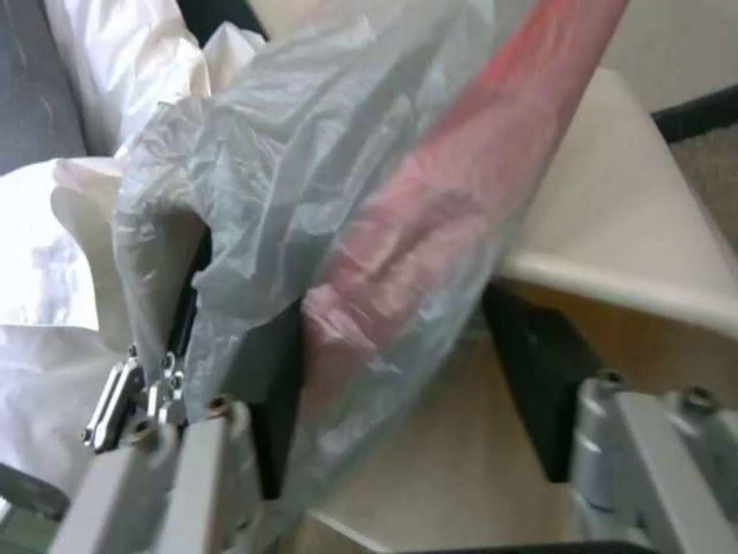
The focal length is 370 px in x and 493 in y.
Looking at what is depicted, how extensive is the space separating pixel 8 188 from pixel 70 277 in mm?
92

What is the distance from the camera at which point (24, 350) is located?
1.362 ft

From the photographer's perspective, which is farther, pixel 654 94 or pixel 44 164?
pixel 654 94

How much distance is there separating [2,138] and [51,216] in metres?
0.350

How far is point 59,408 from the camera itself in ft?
1.382

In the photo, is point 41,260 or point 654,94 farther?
point 654,94

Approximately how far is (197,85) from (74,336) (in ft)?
1.152

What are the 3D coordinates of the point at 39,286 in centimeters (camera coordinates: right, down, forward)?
(-32.1, 0.5, 35.8)

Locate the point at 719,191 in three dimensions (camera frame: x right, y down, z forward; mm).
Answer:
(512, -96, 542)

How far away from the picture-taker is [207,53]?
67.1cm

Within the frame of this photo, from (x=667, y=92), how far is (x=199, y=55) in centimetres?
77.0

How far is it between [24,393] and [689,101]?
95.6 centimetres

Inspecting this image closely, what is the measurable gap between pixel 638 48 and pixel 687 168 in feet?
0.538

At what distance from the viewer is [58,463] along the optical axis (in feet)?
1.352

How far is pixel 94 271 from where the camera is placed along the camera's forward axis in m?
0.359

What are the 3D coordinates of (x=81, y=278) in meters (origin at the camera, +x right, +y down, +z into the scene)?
(-0.280, -0.001, 0.358)

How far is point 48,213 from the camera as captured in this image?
0.348 metres

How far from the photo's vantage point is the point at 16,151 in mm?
564

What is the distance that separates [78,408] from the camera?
1.414ft

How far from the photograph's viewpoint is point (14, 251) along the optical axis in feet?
1.171
